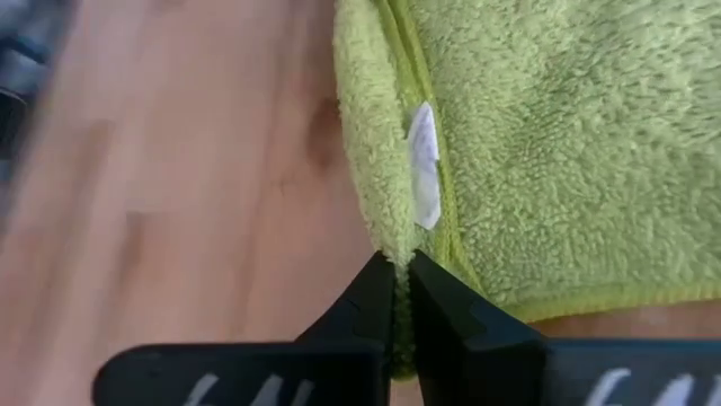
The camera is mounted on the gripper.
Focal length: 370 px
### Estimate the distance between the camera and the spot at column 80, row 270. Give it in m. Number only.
0.193

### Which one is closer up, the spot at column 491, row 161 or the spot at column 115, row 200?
spot at column 491, row 161

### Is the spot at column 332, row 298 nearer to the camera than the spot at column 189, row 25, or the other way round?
spot at column 332, row 298

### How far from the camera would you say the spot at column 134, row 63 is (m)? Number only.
0.215

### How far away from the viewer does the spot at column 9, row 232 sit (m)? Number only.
0.235

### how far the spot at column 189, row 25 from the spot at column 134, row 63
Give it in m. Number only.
0.046

